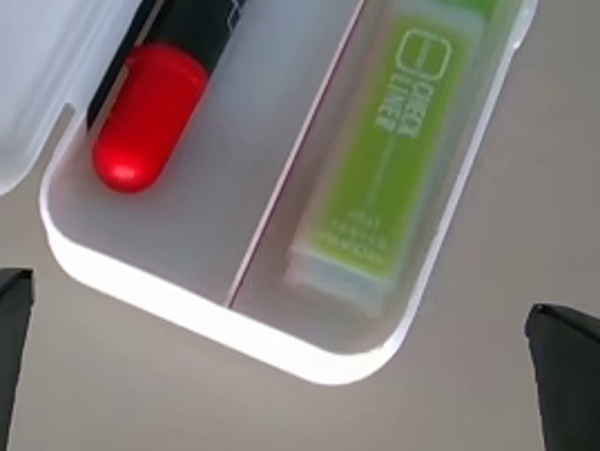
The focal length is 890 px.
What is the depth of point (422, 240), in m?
0.20
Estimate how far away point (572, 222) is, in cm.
20.8
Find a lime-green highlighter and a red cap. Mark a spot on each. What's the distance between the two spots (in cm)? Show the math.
Lime-green highlighter: at (418, 97), depth ≈ 20.4 cm
Red cap: at (166, 85), depth ≈ 19.9 cm
Offset in the image plane ≈ 5.8 cm
Depth offset = 20.4 − 19.9 = 0.5 cm
Total distance = √(offset in the image plane² + depth offset²) = √(5.8² + 0.5²) = 5.8 cm
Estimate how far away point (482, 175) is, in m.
0.21
